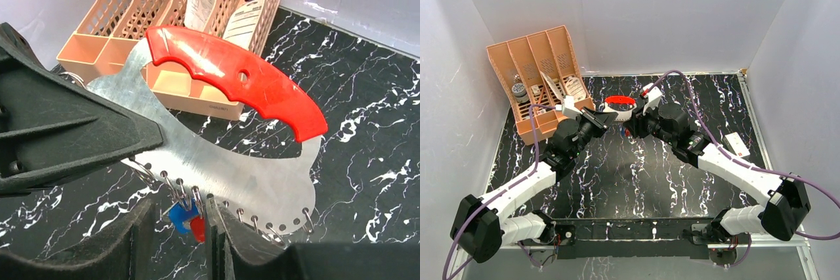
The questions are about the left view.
Input: Along the gripper's axis, how far is the flat silvery plate located at column 250, row 169 ahead of the jaws? Tell me briefly.
Output: Still 2.0 centimetres.
Input: Which direction, left or right, aligns the end effector with the red grip located at column 236, row 75? Tell me briefly.
Output: Right, I think.
Input: Does aligning the hand with the flat silvery plate located at column 250, row 169 involve moving right?
Output: yep
